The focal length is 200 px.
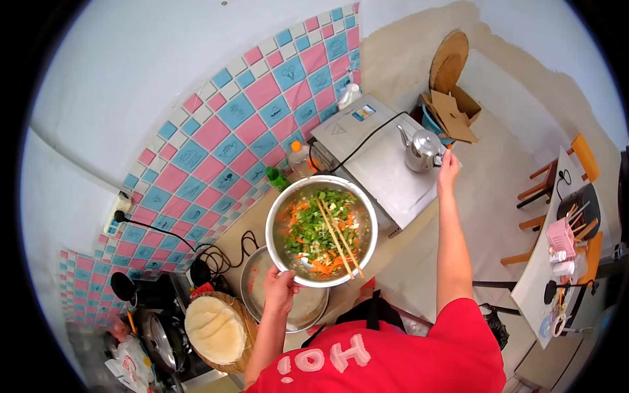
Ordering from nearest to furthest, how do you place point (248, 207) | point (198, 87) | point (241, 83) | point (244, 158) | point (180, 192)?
point (198, 87), point (241, 83), point (180, 192), point (244, 158), point (248, 207)

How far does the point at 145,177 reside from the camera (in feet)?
1.299

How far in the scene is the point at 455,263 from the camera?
0.334 metres

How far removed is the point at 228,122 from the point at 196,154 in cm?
13.6

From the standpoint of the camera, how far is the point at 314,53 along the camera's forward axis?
51.2 cm

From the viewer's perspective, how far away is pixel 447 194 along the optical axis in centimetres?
42.8

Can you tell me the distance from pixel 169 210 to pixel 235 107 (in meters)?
0.425

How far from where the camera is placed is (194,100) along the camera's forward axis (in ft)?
1.241

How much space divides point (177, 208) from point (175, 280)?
1.513 ft

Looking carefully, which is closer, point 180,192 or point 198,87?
point 198,87

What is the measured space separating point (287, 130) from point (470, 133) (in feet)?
4.174

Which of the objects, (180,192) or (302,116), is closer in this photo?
(180,192)

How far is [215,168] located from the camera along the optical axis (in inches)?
23.75

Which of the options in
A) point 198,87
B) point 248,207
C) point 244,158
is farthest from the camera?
point 248,207

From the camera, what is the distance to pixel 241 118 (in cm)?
53.6

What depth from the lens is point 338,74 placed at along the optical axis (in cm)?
66.5

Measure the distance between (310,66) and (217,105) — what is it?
1.033 ft

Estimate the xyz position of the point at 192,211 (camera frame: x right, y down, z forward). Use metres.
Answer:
(-0.529, 0.055, 0.648)

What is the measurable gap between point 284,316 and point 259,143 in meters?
0.561

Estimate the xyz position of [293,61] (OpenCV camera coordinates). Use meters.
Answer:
(-0.105, -0.406, 0.495)

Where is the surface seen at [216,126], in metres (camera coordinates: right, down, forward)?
(-0.324, -0.204, 0.490)

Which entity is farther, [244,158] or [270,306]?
[244,158]

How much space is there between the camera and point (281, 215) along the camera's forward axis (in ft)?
1.683
